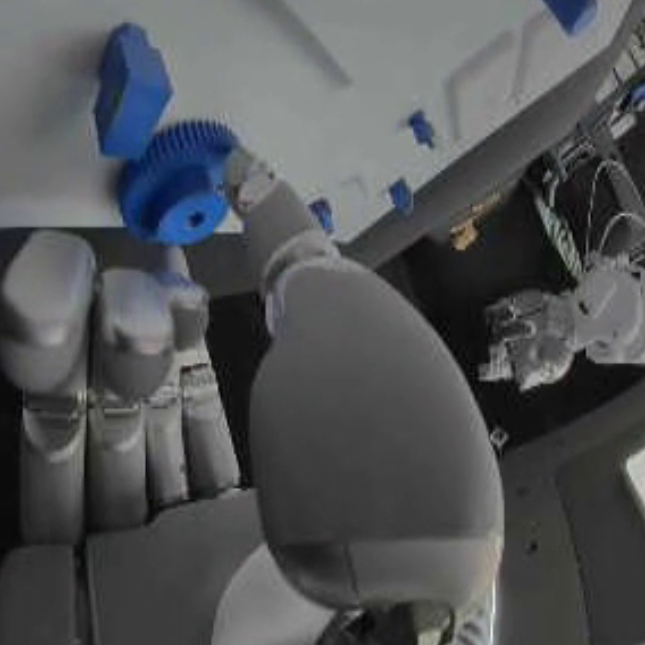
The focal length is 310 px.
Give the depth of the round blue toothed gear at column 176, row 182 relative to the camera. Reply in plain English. The round blue toothed gear at column 176, row 182 is at a depth of 4.1in.
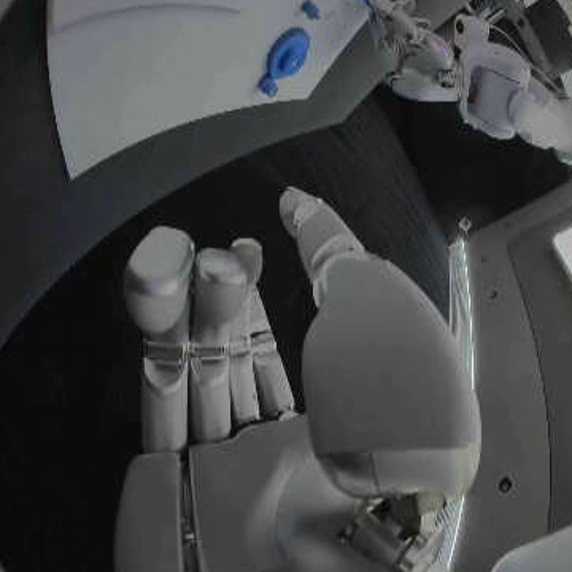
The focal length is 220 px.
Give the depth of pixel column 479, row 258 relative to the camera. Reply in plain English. Pixel column 479, row 258 is at a depth of 81.6in.
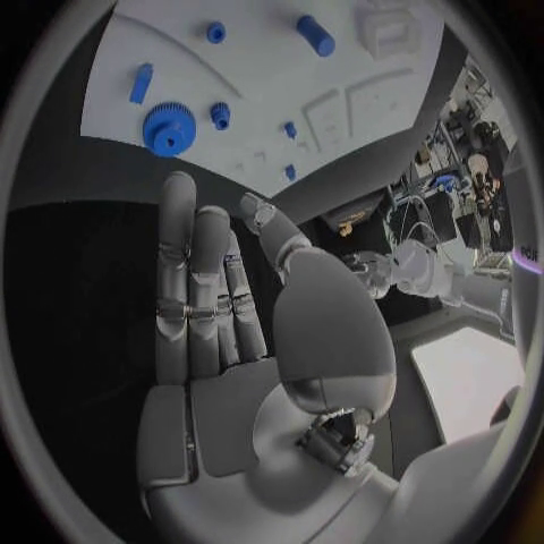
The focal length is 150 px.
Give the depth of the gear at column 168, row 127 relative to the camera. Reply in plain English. The gear at column 168, row 127 is at a depth of 4.1in.
